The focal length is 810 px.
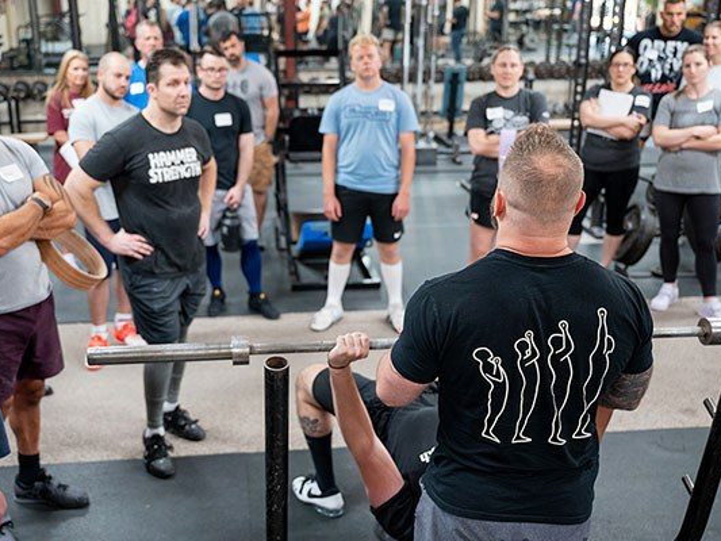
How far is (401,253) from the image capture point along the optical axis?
17.7 ft

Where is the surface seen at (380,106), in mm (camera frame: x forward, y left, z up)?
(3931, -98, 796)

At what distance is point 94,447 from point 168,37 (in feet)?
24.4

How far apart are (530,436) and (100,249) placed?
2844 millimetres

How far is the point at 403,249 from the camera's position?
5.49 meters

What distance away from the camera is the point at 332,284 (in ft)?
13.9

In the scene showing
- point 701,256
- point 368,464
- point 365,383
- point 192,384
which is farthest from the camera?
point 701,256

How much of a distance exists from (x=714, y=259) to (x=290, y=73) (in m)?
5.92

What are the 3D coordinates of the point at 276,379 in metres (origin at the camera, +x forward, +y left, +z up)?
(1.76, 0.18, -0.24)

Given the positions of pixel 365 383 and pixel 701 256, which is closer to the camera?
pixel 365 383

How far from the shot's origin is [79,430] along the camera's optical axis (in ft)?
10.5

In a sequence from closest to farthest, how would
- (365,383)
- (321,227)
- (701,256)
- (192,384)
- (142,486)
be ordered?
(365,383) < (142,486) < (192,384) < (701,256) < (321,227)

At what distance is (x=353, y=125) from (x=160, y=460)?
190 cm

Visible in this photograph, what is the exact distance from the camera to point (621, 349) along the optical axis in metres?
1.50

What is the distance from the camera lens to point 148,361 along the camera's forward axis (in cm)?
176

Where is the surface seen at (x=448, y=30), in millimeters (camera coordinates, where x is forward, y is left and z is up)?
(11829, -1279, 3494)

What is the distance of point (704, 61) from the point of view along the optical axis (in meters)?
4.05

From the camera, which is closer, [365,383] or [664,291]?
[365,383]

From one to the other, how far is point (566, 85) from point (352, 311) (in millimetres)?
8457

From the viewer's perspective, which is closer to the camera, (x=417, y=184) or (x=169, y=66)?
(x=169, y=66)

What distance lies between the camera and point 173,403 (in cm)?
320

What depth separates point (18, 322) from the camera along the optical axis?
8.11ft

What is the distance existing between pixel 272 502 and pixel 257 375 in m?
1.81
